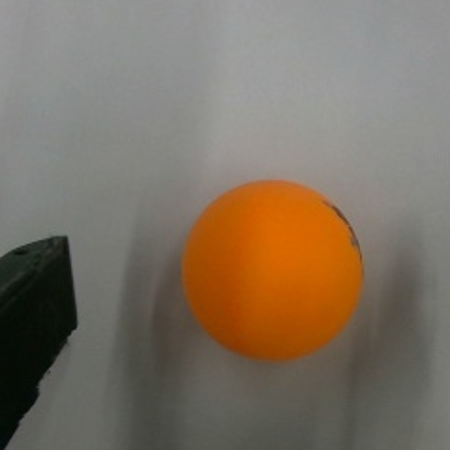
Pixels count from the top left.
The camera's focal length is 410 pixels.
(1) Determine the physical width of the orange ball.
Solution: 39mm
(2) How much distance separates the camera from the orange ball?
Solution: 80mm
